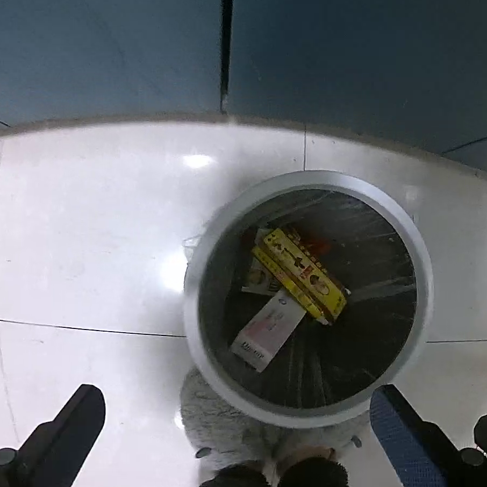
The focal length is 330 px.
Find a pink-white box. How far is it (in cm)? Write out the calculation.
Position in the image: (264, 330)
Edges: (253, 317), (285, 342)
Apparent size = √((285 - 253)² + (342 - 317)²) = 41 px
True size ≈ 4.7 cm
Distance = focal length · true size / apparent size = 330 · 4.7 / 41 = 37.8 cm
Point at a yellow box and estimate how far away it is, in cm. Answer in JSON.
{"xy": [299, 273], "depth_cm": 42.1}
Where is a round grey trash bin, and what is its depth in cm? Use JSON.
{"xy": [192, 324], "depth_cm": 30.1}
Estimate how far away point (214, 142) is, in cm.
52.8
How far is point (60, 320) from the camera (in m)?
0.561
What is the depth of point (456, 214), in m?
0.567
